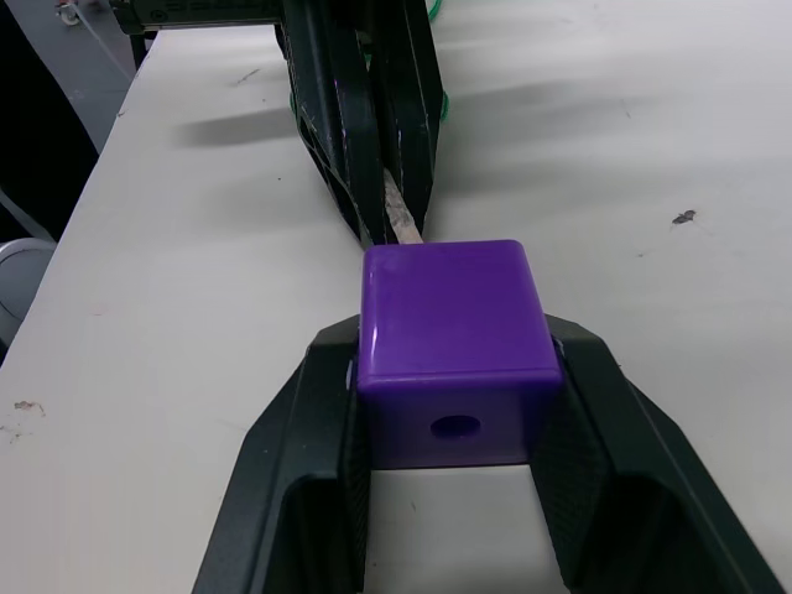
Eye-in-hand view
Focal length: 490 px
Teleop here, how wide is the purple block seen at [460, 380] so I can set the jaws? 2.8cm, roughly.
